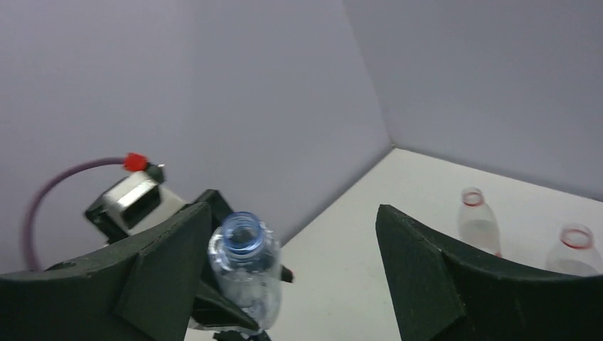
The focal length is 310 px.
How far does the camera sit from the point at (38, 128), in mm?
583
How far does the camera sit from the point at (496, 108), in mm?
698
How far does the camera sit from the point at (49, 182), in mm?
612
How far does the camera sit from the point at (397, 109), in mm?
958
